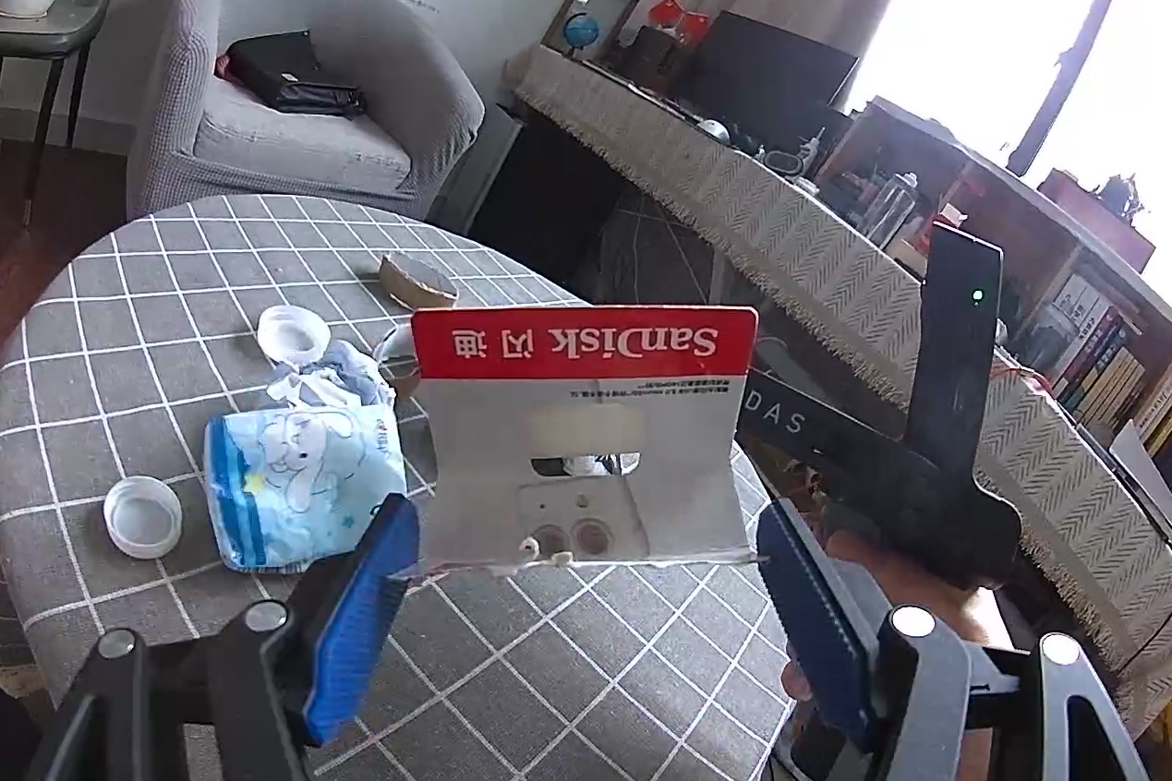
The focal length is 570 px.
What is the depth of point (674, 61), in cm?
169.5
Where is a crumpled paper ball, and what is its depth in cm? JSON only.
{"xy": [333, 383], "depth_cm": 22.2}
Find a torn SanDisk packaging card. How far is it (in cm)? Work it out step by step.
Location: (583, 420)
Endpoints: (432, 441), (732, 434)
Span in pixels = √((732 − 432)² + (441 − 434)²) = 300 px
Real span ≈ 7.1 cm
Depth = focal length × real span / span in pixels = 570 × 7.1 / 300 = 13.5 cm
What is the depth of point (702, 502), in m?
0.128
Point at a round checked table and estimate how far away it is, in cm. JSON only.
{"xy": [592, 688], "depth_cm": 20.4}
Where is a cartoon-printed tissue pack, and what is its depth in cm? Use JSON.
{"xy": [306, 485], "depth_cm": 18.1}
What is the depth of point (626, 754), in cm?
18.3
